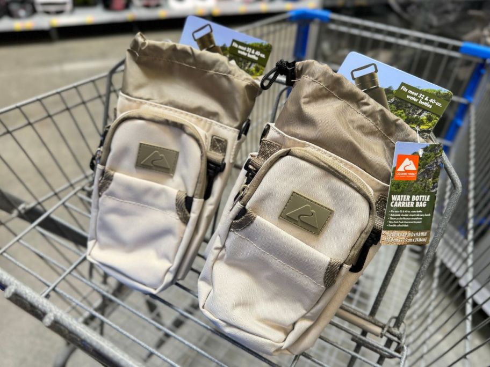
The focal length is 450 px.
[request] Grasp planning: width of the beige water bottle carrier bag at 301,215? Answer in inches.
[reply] approximately 5.3 inches
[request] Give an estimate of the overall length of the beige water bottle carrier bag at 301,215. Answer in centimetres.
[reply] approximately 24.3 centimetres
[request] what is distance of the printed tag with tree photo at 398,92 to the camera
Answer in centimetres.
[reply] approximately 39.5 centimetres
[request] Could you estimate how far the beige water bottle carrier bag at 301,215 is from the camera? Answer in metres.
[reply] approximately 0.382 metres
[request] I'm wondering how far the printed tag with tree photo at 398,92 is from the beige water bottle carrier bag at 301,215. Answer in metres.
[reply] approximately 0.139 metres
